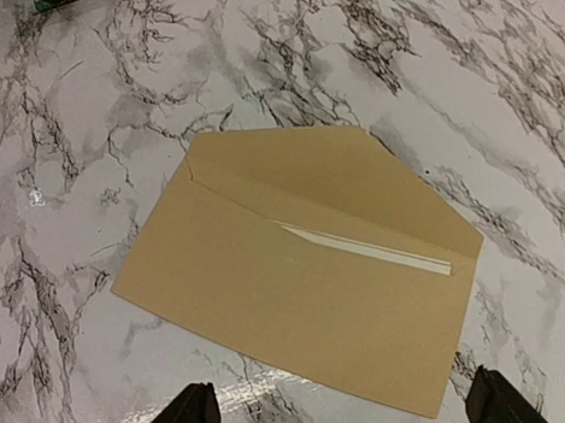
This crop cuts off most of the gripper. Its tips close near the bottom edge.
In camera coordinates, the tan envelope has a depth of 26.5 centimeters.
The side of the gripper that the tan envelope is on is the left.
